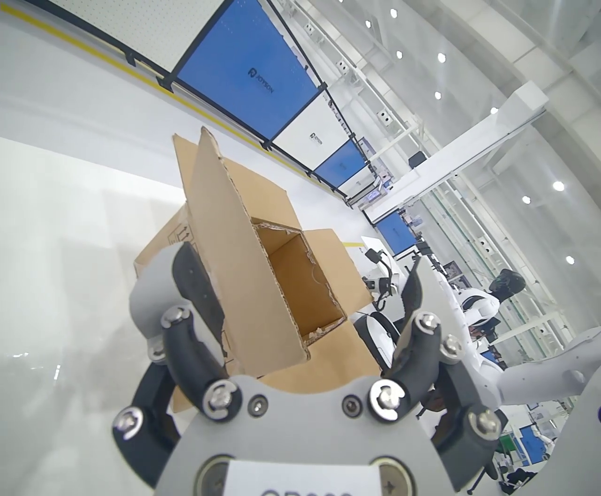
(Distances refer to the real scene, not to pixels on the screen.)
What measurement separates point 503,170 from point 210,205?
27.877 feet

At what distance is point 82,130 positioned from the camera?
1.09m

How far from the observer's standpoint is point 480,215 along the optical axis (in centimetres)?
635.9

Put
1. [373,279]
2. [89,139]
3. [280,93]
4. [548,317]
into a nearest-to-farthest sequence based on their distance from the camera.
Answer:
1. [373,279]
2. [89,139]
3. [280,93]
4. [548,317]

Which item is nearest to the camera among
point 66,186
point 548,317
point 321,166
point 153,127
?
point 66,186

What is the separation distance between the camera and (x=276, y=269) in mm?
578

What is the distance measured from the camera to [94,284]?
0.964 feet

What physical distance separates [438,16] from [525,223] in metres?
6.12

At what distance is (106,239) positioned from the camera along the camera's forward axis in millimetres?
338

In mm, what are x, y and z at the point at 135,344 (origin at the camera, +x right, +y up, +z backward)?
(-236, -133, -297)

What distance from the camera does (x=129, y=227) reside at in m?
0.38

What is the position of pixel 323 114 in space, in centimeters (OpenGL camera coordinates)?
(24.7, 190.7, -315.8)

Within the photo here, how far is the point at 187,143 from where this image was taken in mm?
336

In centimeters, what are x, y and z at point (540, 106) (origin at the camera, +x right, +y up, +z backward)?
(543.1, 328.8, -459.5)

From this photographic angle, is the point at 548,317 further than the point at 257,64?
Yes

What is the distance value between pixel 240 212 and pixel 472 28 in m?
8.57

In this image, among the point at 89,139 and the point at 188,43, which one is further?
the point at 188,43

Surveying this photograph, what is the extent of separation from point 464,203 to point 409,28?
17.017ft

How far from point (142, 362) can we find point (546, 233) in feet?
28.63

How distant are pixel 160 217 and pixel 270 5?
240.9 centimetres

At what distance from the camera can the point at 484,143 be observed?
524.9 cm

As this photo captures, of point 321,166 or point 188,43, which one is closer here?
point 188,43

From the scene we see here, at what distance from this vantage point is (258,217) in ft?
1.35
